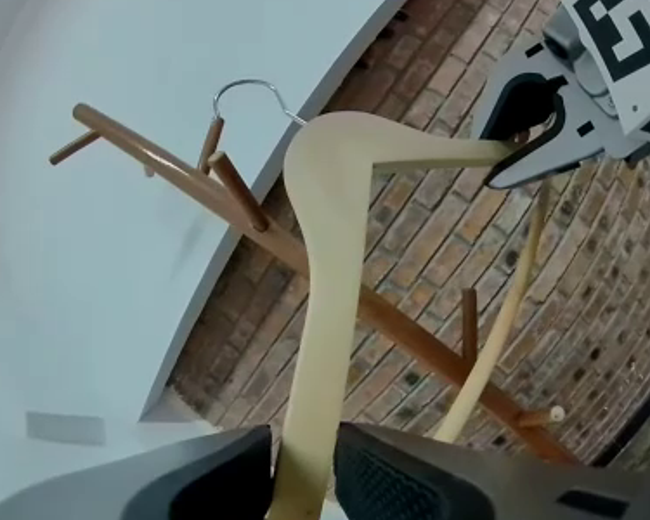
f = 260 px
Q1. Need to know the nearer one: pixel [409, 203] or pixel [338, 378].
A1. pixel [338, 378]

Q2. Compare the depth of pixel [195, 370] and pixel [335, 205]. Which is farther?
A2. pixel [195, 370]

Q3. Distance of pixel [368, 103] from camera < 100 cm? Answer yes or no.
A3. yes

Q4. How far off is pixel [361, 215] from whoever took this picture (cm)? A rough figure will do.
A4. 12 cm

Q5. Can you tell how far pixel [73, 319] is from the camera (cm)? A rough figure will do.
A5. 53 cm

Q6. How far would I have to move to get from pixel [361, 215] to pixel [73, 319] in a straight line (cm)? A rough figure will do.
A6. 84 cm

